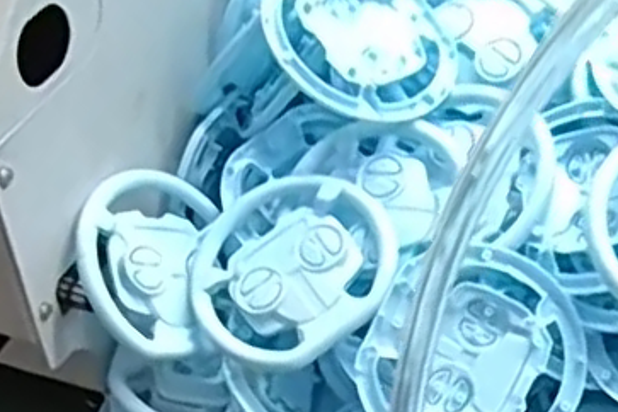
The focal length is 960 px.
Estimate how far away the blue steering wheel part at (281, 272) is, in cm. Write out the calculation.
Edges: (191, 267), (397, 267)
True size ≈ 10.3 cm
Apparent size = 397 - 191 = 206 px
Depth = focal length × true size / apparent size = 960 × 10.3 / 206 = 48.0 cm
